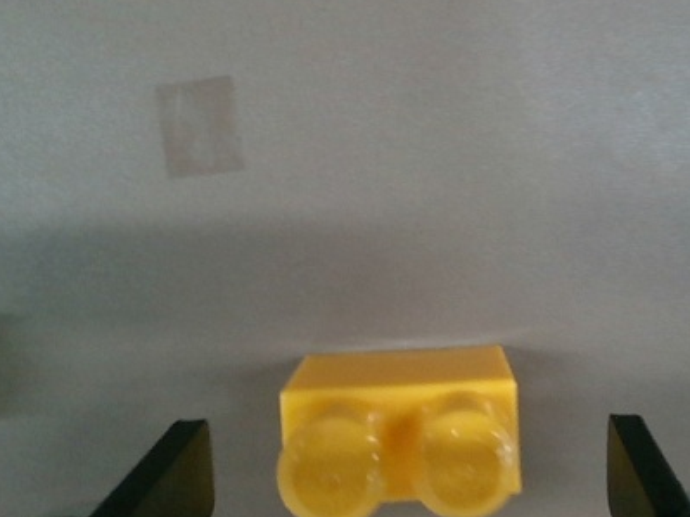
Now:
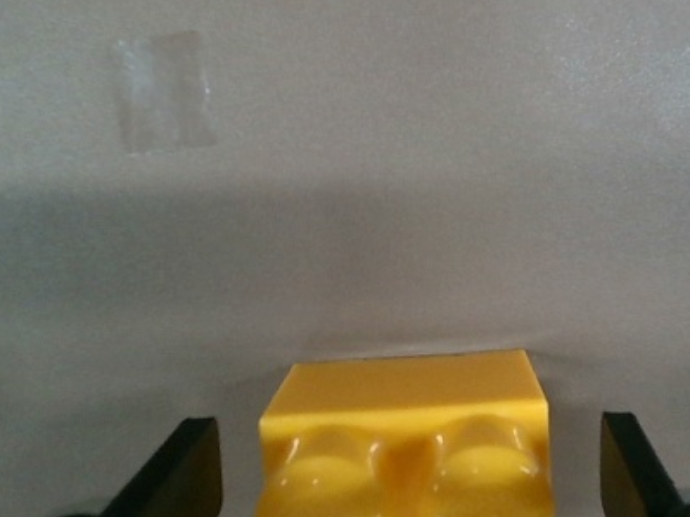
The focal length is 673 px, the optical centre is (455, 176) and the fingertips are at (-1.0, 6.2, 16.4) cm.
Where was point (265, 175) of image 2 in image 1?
[284, 196]
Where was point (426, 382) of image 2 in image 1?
[416, 368]
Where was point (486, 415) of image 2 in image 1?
[465, 392]
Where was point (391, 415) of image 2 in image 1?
[387, 391]
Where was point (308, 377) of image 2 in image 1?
[319, 363]
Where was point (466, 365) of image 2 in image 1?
[450, 355]
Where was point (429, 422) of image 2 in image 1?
[418, 397]
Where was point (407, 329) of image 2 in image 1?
[401, 327]
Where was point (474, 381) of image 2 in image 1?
[456, 366]
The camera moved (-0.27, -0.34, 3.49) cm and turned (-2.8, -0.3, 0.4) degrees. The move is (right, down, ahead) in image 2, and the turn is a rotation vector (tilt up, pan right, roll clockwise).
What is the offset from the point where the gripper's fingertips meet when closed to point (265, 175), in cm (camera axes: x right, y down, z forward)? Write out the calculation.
In image 1: (284, 196)
Lens distortion: small
Corrected for the turn = (284, 196) rotated by (2.8, 0.3, -0.4) degrees = (288, 164)
Shift in x = 288 - 265 = 23 px
Pixels from centre = 288 - 455 = -167 px
Depth = (focal length * move right - pixels from centre * move ahead) / shift = (673 * (-0.27) - (-167) * 3.49) / 23 = (-181.71 - (-582.83)) / 23 = 401.12 / 23 = 17.4 cm
Right of the camera = (x - centre x) * depth / focal length = (265 - 455) * 17.4 / 673 = -4.9 cm
Down from the camera = (y - centre y) * depth / focal length = (175 - 176) * 17.4 / 673 = 0.0 cm
From the fingertips = (right, down, depth) - fingertips = (-4.9, 0.0, 17.4) - (-1.0, 6.2, 16.4) = (-3.9, -6.2, 1.0) cm
Between the fingers? no
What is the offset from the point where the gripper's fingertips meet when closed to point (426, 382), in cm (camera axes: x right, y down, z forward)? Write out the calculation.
In image 1: (416, 368)
Lens distortion: small
Corrected for the turn = (416, 368) rotated by (2.8, 0.3, -0.4) degrees = (421, 333)
Shift in y = 333 - 382 = -49 px
Pixels from centre = 333 - 176 = 157 px
Depth = (focal length * move down - pixels from centre * move ahead) / shift = (673 * (-0.34) - 157 * 3.49) / (-49) = (-228.82 - 547.93) / (-49) = -776.75 / (-49) = 15.9 cm
Right of the camera = (x - centre x) * depth / focal length = (426 - 455) * 15.9 / 673 = -0.7 cm
Down from the camera = (y - centre y) * depth / focal length = (382 - 176) * 15.9 / 673 = 4.9 cm
From the fingertips = (right, down, depth) - fingertips = (-0.7, 4.9, 15.9) - (-1.0, 6.2, 16.4) = (0.3, -1.3, -0.5) cm
Between the fingers? maybe
